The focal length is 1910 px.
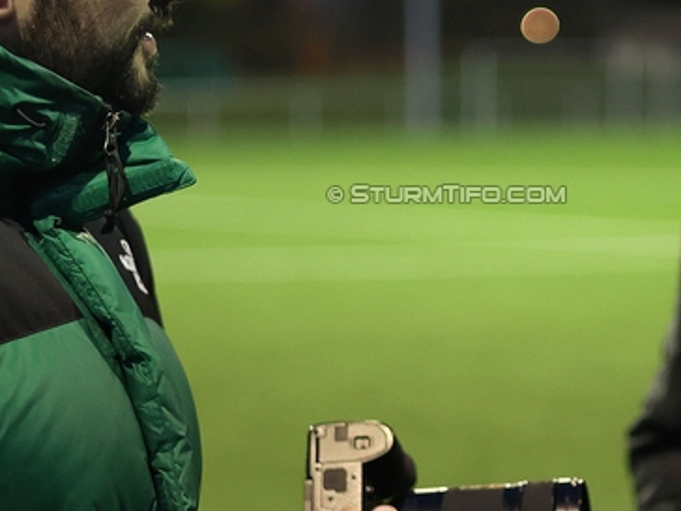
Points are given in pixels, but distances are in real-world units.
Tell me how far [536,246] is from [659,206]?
13.7ft

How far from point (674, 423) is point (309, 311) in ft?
30.9

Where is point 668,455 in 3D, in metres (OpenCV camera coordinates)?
(0.51, 0.31, 2.93)

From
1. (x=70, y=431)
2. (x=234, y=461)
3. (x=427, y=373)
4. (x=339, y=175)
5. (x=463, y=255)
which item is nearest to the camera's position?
(x=70, y=431)

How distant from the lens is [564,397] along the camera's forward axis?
914 centimetres

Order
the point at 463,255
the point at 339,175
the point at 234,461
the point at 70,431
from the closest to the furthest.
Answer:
the point at 70,431, the point at 234,461, the point at 463,255, the point at 339,175

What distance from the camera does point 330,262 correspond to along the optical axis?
15250 millimetres

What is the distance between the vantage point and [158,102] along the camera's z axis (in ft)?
7.00

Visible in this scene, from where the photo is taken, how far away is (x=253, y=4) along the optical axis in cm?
4540

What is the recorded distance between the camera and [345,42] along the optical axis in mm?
46801

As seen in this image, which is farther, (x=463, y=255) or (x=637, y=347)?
(x=463, y=255)

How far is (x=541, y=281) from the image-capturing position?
1389cm

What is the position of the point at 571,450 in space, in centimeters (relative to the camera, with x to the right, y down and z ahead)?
(95, 80, 787)

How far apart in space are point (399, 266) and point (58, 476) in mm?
13312

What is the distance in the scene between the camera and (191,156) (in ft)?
103

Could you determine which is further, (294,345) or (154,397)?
(294,345)

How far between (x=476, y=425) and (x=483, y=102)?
110 ft

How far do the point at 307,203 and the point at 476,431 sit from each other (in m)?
12.9

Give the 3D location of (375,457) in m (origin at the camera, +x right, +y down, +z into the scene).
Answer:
(0.04, 0.21, 1.98)

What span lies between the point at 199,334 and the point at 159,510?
9.45m

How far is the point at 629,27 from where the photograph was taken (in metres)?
54.8

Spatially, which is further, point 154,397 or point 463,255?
point 463,255

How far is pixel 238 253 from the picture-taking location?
52.0 feet
